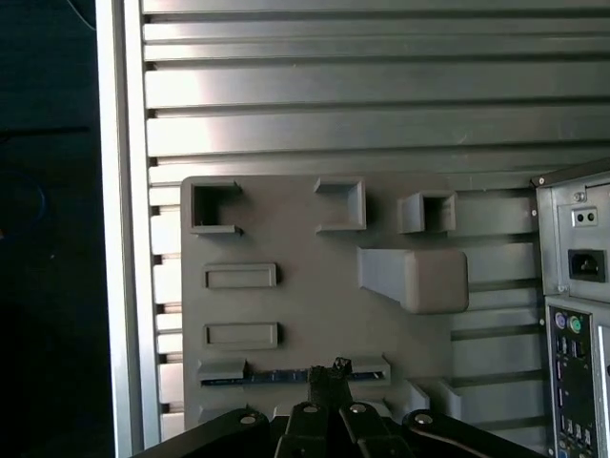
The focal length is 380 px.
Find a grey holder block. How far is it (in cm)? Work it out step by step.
Location: (429, 210)
Edges: (397, 212), (455, 212)
Size in the image = 455 - 397 = 58 px
Actual size ≈ 4.7 cm
Distance from the camera = focal length × actual size / size in the image = 380 × 4.7 / 58 = 30.8 cm
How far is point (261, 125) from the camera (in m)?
0.312
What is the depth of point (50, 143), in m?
1.123
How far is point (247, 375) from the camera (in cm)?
28.9
